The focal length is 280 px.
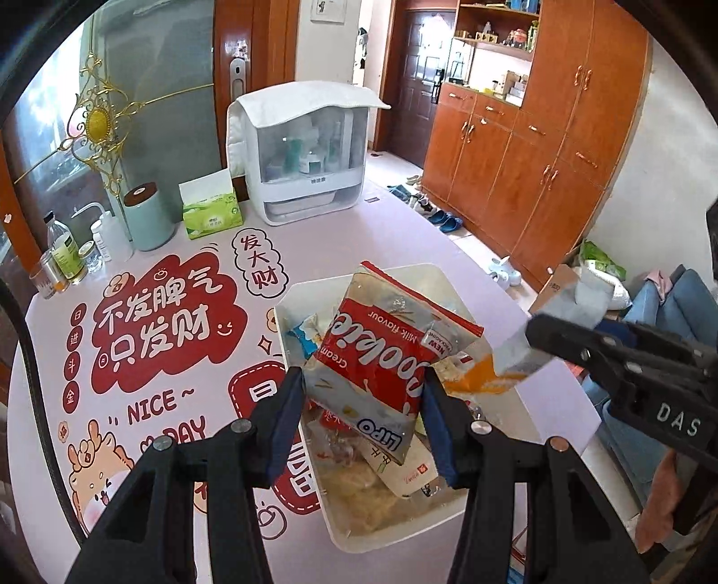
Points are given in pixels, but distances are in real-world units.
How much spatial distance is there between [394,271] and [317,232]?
25.0 centimetres

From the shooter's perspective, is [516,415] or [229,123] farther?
[229,123]

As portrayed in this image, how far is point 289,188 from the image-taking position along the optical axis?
495 millimetres

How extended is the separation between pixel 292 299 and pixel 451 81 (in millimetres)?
2267

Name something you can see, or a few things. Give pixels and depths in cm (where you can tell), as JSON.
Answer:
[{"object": "green tissue box", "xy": [211, 214], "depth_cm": 50.3}, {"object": "white covered cabinet", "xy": [305, 162], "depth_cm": 49.2}, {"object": "mint canister", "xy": [148, 217], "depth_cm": 44.1}, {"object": "pink printed table", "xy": [148, 341], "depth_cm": 35.5}, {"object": "pouch", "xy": [503, 366]}]

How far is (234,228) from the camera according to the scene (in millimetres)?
553

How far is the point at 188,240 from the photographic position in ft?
1.706

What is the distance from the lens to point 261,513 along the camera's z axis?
23.4cm

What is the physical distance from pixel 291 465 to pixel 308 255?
367 millimetres

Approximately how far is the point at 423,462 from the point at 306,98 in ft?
1.885

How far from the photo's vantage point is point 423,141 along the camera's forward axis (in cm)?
248.5

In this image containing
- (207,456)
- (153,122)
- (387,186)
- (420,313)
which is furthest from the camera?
(387,186)

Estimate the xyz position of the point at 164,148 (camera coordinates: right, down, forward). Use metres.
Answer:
(-0.448, -0.363, 0.445)

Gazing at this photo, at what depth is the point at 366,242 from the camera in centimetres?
55.4

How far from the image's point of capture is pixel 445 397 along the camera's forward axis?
3.59 inches

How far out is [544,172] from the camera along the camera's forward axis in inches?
48.33

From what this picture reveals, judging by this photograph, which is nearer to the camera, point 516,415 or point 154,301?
point 516,415

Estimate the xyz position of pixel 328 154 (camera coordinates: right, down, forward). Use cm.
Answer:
(-5.9, -30.7, 50.5)
